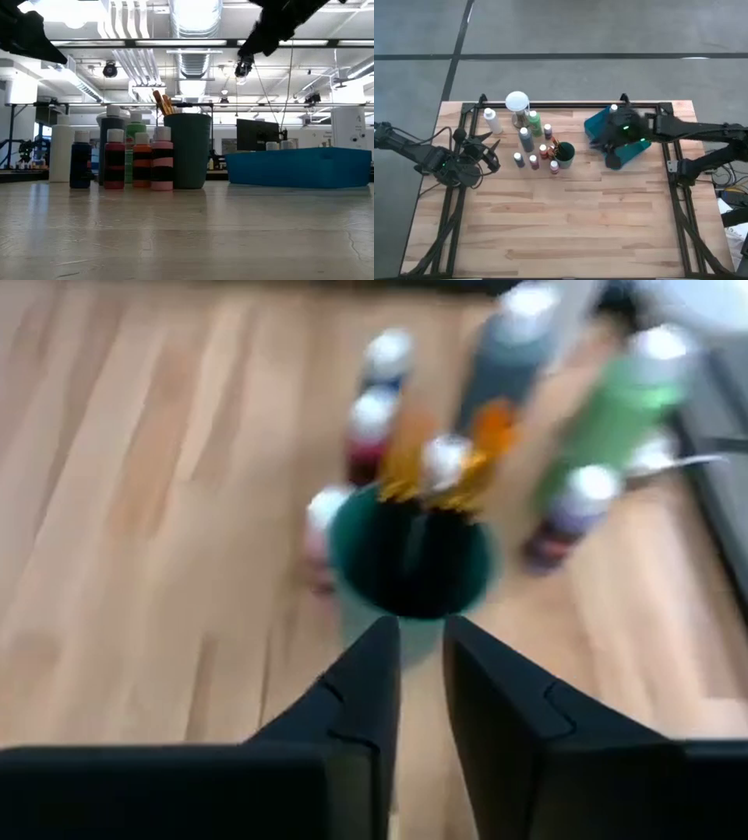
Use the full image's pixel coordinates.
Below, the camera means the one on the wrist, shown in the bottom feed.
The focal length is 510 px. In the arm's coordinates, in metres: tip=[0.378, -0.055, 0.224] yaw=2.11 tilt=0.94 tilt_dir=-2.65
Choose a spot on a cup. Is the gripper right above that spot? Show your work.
Cup: at (410, 560)
Spot straight below the gripper: (378, 798)
Gap right in the image ~ 0.013 m
Gap up in the image ~ 0.113 m
Image right, in the arm's axes = (cos(yaw), sin(yaw)) = (cos(2.11), sin(2.11)) = (-0.513, 0.858)
Image up, in the arm's axes = (-sin(yaw), cos(yaw)) = (-0.858, -0.513)
Move = gap right * image right + gap up * image up = 0.013 * (-0.513, 0.858) + 0.113 * (-0.858, -0.513) = (-0.104, -0.047) m
New position = tip + move = (0.378, -0.055) + (-0.104, -0.047) = (0.274, -0.102) m
Length of the move = sqrt((-0.104)**2 + (-0.047)**2) = 0.114 m
Lined up (within 0.02 m)? 0.114 >= 0.02, so no
